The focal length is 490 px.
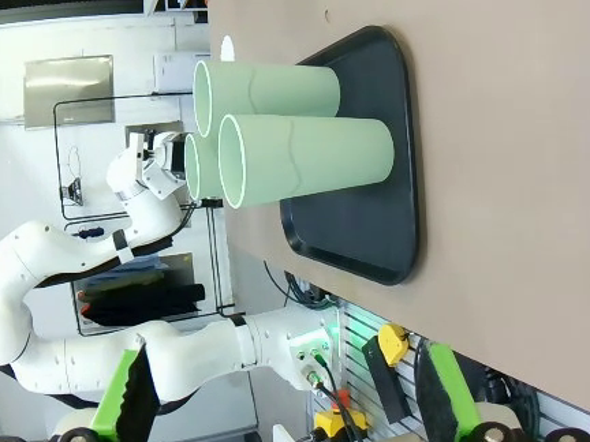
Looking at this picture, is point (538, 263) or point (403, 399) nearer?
point (538, 263)

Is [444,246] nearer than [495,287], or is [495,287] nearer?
[495,287]

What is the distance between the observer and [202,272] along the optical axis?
4.242 meters

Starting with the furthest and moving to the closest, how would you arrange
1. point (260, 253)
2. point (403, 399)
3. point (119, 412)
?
1. point (260, 253)
2. point (403, 399)
3. point (119, 412)

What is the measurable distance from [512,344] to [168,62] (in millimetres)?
4223

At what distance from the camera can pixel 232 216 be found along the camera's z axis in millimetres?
1078

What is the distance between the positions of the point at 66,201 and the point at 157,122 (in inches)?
40.67

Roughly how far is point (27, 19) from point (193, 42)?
1501 millimetres

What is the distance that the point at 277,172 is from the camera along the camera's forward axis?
42.9 cm

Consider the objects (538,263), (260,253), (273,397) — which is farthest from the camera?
(273,397)

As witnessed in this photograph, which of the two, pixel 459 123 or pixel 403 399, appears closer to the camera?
pixel 459 123

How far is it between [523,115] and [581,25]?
0.081 metres

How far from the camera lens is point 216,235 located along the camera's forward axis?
4.259 metres

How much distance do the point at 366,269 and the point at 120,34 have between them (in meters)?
4.083

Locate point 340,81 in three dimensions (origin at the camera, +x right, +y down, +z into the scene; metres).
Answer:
(0.054, -0.162, 0.560)

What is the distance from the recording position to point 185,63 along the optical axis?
164.17 inches

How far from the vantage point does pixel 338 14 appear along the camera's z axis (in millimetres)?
545

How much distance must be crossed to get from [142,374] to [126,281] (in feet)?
13.538

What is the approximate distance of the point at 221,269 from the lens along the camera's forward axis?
4.293m

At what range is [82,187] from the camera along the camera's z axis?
152.32 inches

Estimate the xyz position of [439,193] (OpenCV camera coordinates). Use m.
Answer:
(0.128, -0.025, 0.429)

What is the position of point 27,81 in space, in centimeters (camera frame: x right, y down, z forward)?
(-221.8, -117.3, 362.4)

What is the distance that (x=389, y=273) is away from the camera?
50.8 centimetres
